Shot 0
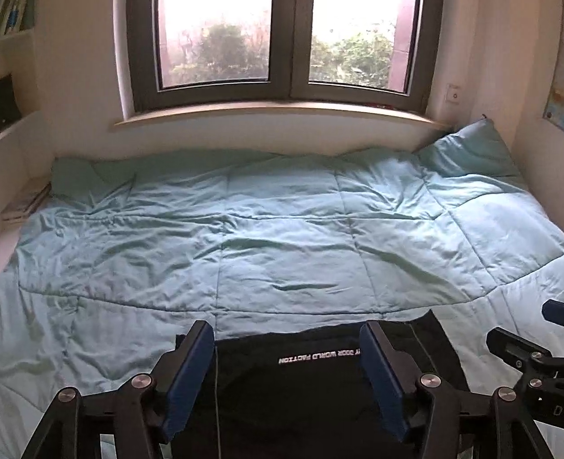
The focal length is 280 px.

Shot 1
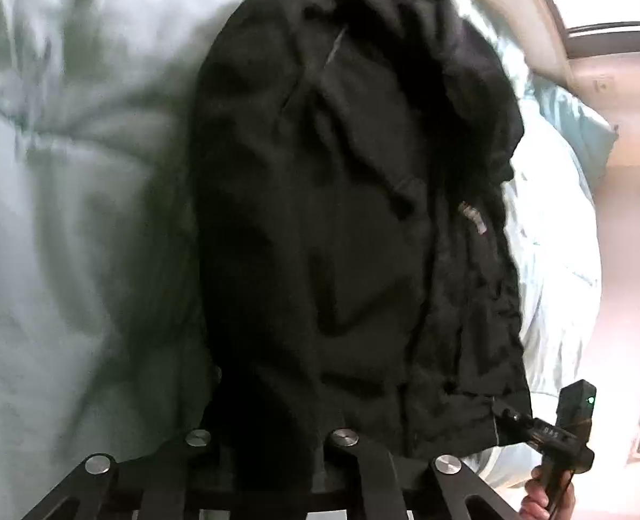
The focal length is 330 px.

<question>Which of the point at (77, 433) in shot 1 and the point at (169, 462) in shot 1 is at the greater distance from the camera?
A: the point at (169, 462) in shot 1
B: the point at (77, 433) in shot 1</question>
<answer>B</answer>
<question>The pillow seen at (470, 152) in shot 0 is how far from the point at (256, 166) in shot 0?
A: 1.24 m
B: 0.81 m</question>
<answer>B</answer>
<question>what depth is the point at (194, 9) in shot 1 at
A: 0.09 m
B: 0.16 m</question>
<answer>B</answer>
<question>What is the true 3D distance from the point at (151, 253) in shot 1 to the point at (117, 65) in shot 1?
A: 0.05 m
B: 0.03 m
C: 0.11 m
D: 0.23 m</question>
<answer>C</answer>
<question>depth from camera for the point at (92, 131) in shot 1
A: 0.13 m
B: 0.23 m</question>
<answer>A</answer>
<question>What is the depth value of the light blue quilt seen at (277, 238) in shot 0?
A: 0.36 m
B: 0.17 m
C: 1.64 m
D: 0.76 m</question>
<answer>D</answer>
